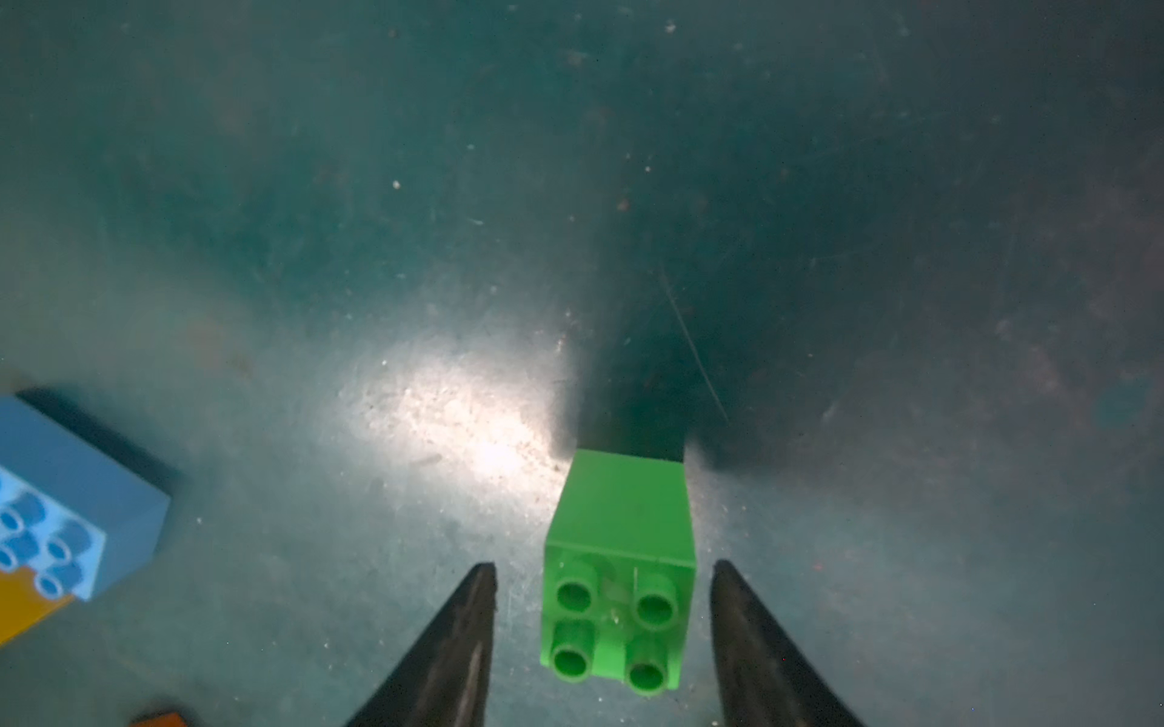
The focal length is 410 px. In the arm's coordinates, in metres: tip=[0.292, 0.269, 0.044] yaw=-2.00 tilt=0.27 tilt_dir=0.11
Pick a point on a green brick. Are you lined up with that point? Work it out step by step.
Green brick: pixel (619, 503)
Spot straight below the gripper: (594, 589)
Offset right in the picture ≈ 0.006 m
Offset up in the picture ≈ 0.017 m
Picture right, in the arm's axes = (cos(yaw), sin(yaw)) = (cos(-2.00), sin(-2.00)) = (-0.416, -0.909)
Picture up, in the arm's axes = (-sin(yaw), cos(yaw)) = (0.909, -0.416)
Move = offset right × picture right + offset up × picture up = 0.006 × (-0.416, -0.909) + 0.017 × (0.909, -0.416) = (0.013, -0.013) m
New position = tip + move = (0.292, 0.269) + (0.013, -0.013) = (0.305, 0.256) m
Distance to move = √(0.013² + (-0.013)²) = 0.018 m
Lined up (within 0.02 m)? 0.018 < 0.02, so yes
